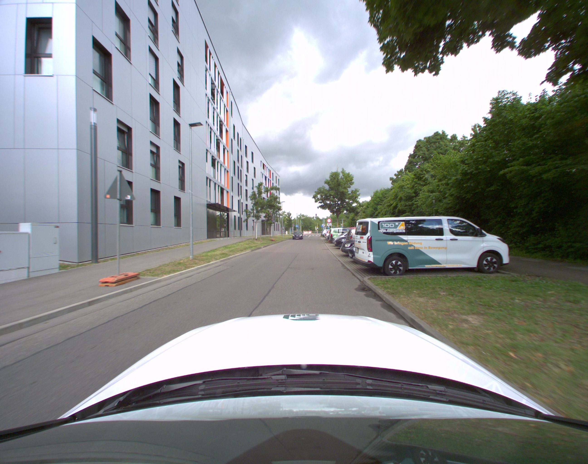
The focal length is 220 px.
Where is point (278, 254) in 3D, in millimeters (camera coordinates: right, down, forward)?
(-1251, 1505, 14222)

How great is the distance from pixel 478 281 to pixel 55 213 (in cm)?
1450

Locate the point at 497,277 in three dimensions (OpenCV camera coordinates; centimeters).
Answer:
(588, 136, 649)

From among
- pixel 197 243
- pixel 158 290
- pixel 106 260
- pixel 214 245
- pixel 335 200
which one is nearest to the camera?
pixel 158 290

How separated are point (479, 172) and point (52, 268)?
19790 mm

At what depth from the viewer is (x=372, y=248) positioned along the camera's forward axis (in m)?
7.03

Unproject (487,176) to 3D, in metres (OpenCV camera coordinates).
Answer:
(9.86, -2.77, 11.47)

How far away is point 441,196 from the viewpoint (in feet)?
55.1

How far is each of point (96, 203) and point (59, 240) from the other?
1.99m

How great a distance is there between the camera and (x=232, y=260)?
11.0m

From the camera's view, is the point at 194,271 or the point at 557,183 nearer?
the point at 194,271

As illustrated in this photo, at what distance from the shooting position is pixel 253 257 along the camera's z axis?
495 inches

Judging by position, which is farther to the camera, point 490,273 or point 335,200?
point 335,200

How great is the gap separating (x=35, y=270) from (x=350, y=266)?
1050 cm

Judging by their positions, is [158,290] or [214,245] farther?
[214,245]

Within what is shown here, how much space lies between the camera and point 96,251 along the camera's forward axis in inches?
337

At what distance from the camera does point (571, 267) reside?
24.0ft

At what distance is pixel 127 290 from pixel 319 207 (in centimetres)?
2462

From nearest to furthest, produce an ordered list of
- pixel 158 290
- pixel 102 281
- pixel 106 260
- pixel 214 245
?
pixel 158 290 < pixel 102 281 < pixel 106 260 < pixel 214 245

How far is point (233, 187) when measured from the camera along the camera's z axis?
33585mm

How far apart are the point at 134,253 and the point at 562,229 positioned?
19.9m

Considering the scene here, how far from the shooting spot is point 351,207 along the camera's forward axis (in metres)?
27.0

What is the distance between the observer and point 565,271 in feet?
22.4
